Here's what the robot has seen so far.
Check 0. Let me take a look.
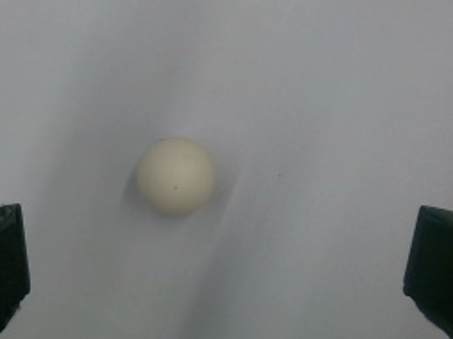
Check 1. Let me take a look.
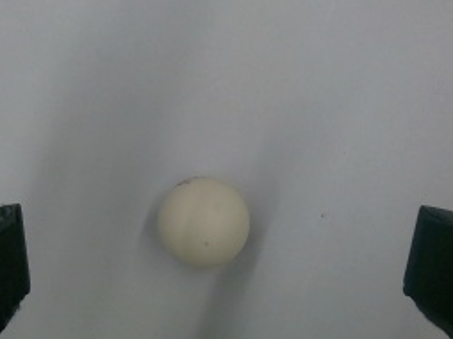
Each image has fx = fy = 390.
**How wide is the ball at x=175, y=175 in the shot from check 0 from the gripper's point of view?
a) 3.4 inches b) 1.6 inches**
b

